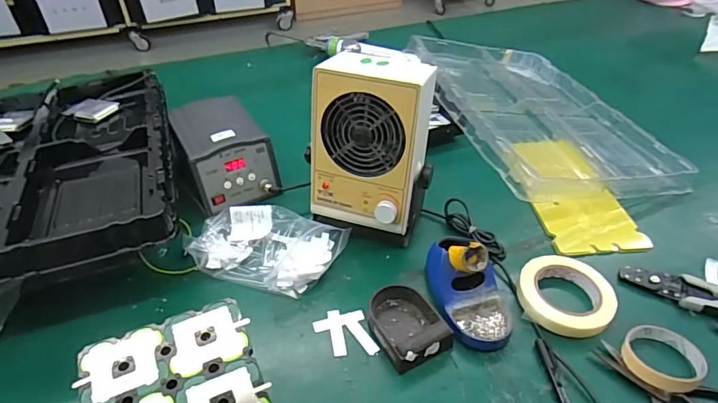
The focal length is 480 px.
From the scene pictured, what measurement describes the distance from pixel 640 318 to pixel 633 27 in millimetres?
990

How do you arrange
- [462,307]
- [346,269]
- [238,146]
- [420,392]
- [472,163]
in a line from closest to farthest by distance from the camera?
1. [420,392]
2. [462,307]
3. [346,269]
4. [238,146]
5. [472,163]

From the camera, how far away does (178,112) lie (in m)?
0.812

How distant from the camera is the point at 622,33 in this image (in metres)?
1.264

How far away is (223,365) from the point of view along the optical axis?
1.329 ft

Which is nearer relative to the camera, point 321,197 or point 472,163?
point 321,197

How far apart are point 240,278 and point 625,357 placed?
484 millimetres

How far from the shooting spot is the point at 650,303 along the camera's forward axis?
60.9 centimetres

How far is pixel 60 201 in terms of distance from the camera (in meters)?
0.635

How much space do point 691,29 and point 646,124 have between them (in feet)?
1.019

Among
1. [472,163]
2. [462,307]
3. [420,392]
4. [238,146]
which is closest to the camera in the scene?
[420,392]

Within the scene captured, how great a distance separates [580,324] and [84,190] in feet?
2.221

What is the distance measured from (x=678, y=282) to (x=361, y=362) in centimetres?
42.8

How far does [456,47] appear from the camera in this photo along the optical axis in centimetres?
98.7

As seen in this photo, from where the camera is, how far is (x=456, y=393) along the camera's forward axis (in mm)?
528

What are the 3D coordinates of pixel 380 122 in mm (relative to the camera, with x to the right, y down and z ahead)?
(27, -98, 594)

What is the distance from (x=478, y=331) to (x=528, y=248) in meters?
0.176

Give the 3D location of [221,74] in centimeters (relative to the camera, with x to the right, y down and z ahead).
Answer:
(-30.5, -28.1, 105.3)

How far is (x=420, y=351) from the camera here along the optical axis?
0.535 metres

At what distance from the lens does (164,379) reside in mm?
394

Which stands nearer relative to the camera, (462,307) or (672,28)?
(462,307)

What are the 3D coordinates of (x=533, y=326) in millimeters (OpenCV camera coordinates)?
(216, 154, 588)
